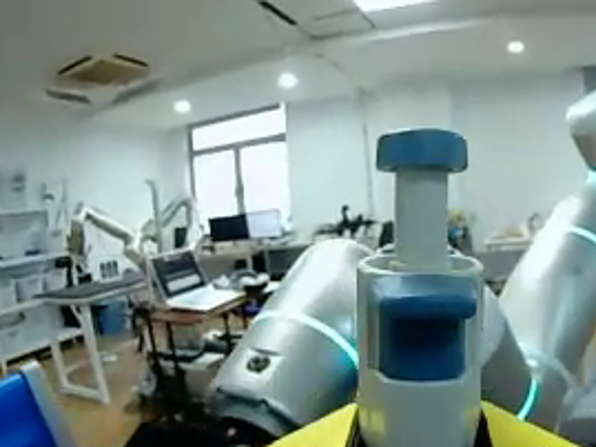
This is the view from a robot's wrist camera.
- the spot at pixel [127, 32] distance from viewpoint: 328 cm
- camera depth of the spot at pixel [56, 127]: 480 cm
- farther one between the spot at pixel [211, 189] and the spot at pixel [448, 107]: The spot at pixel [211, 189]
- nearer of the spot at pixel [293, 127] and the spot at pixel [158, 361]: The spot at pixel [158, 361]
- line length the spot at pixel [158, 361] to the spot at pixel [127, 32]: 244 cm
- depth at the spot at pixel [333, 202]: 570 cm
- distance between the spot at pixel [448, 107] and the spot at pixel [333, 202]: 178 cm
